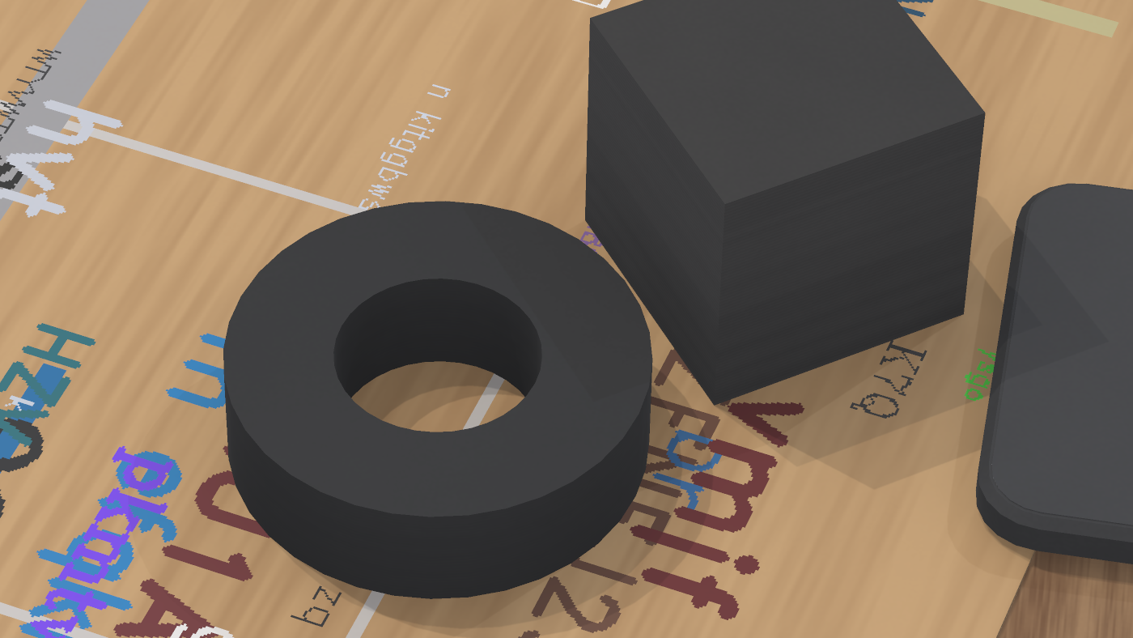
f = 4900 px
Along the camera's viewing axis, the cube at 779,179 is twenty-nine inches out.
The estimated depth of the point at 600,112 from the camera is thirty inches.
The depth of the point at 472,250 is thirty inches.
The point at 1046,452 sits thirty inches from the camera.
